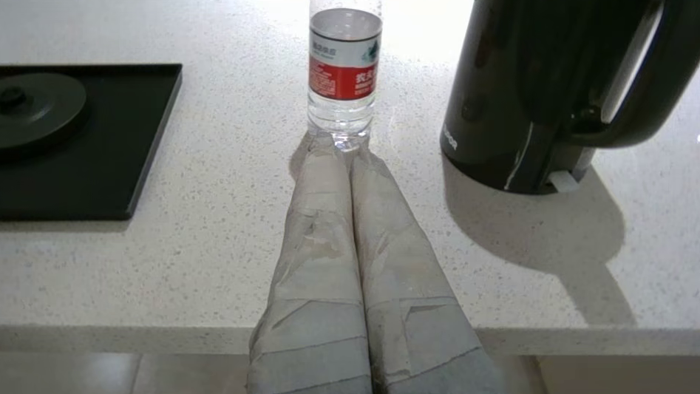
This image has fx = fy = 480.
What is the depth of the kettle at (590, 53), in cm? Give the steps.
Physical span ≈ 15.3 cm
Opposite edges: (468, 23), (690, 79)
Apparent span = sqrt((690 - 468)^2 + (79 - 23)^2) = 229 px
Depth = focal length * physical span / apparent span = 480 * 15.3 / 229 = 32.1 cm
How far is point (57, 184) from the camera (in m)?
0.421
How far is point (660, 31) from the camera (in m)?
0.270
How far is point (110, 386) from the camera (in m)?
1.180
